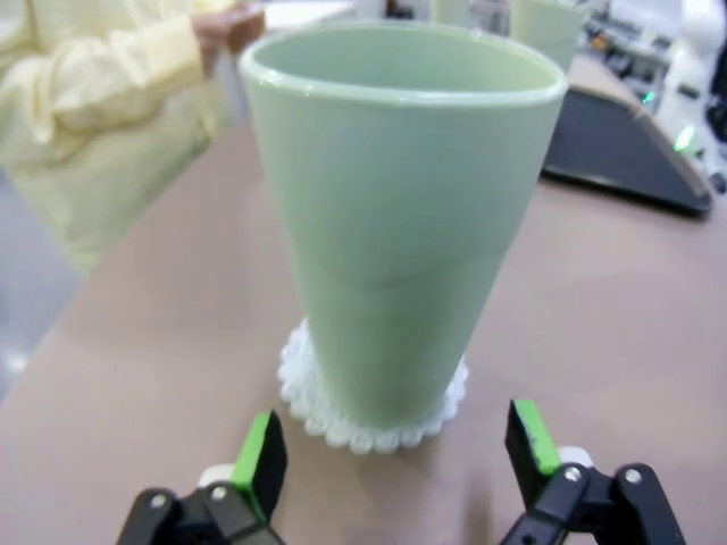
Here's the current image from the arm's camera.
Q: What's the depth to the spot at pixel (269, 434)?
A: ~12.7 cm
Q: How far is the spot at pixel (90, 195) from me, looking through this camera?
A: ~44.8 cm
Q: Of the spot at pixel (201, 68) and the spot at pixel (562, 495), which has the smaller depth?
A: The spot at pixel (562, 495)
